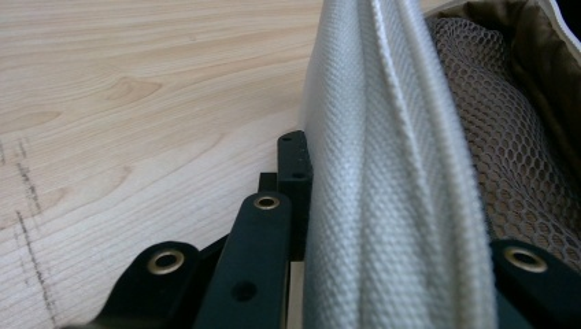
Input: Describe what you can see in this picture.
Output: A close view shows the edge of a pale woven fabric item, with a mesh-covered inside on its right. Black gripper parts with metal-ringed holes sit on either side of the fabric. Behind them is a flat surface with a light wood grain and some dark marks at the left.
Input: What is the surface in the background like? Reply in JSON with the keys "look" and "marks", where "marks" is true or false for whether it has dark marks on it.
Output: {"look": "light wood grain", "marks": true}
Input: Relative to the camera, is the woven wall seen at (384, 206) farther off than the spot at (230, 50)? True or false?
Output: false
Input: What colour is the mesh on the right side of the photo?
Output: The mesh is brown.
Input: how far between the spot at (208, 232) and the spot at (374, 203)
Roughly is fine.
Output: roughly 13 centimetres
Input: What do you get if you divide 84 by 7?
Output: It's 12.
